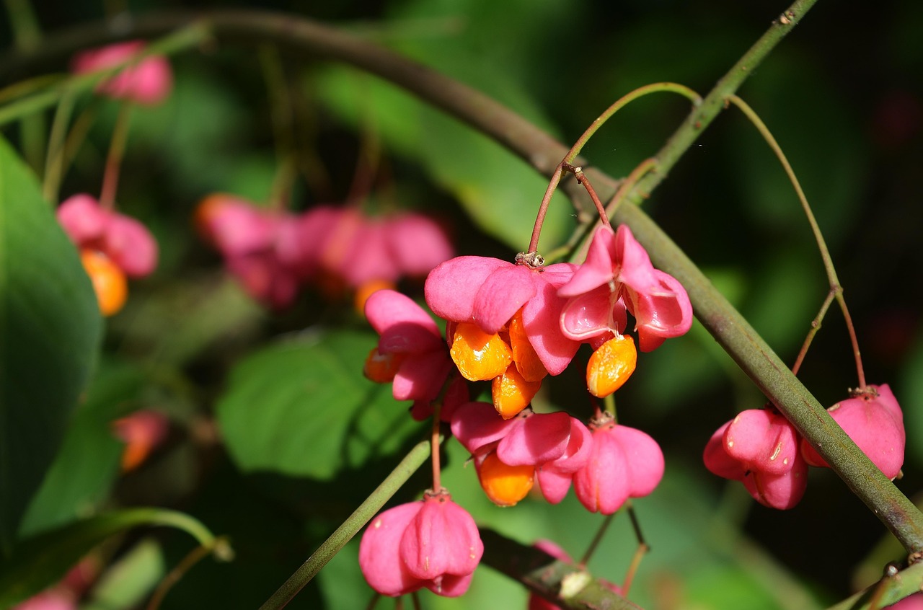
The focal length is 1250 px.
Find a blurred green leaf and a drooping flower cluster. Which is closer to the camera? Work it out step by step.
Blurred green leaf: at (451, 157), depth ≈ 20.0 cm
Drooping flower cluster: at (515, 365), depth ≈ 11.1 cm
Comparison: 11.1 < 20.0
Answer: drooping flower cluster
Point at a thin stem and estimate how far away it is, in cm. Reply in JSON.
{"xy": [813, 228], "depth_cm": 11.7}
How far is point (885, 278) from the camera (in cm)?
27.4
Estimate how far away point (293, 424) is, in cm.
16.3
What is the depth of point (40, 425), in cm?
14.0
